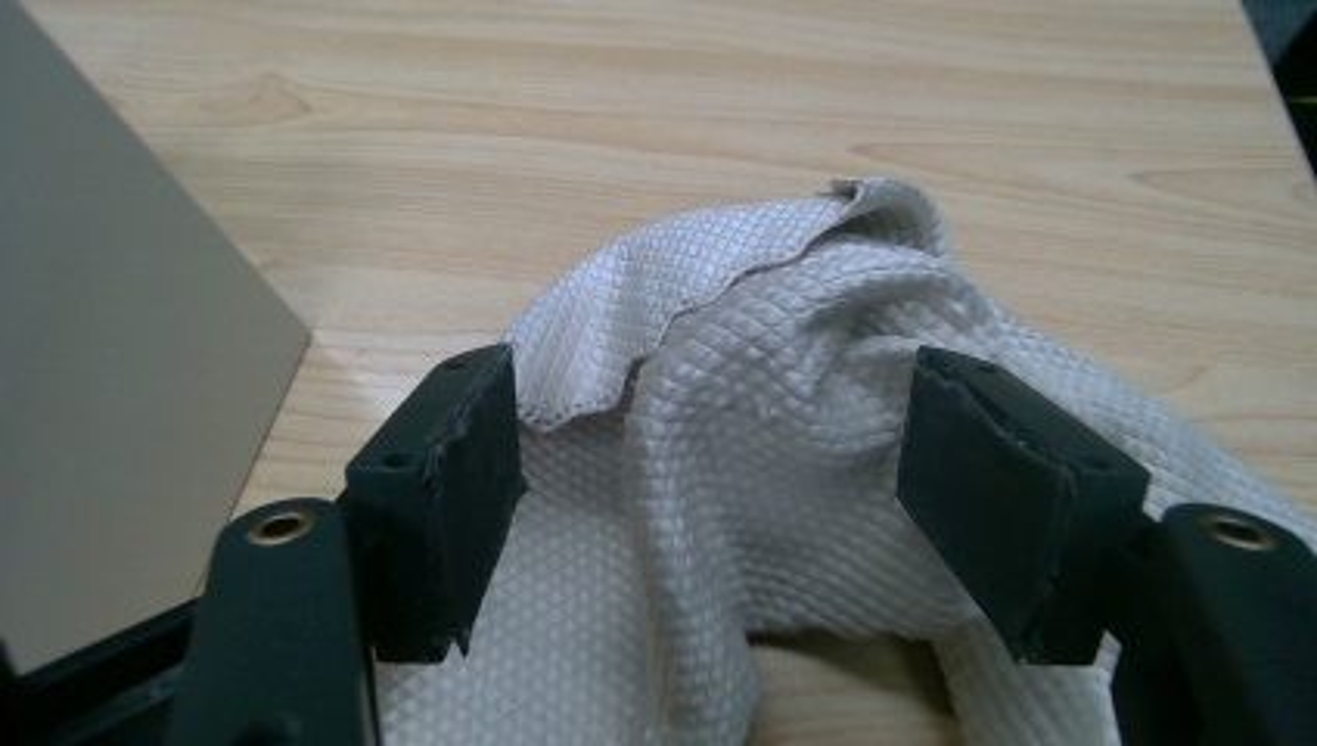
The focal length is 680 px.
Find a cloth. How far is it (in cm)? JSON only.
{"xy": [747, 312], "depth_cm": 10.0}
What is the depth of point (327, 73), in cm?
22.7
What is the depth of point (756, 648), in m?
0.131
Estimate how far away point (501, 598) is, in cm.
13.8
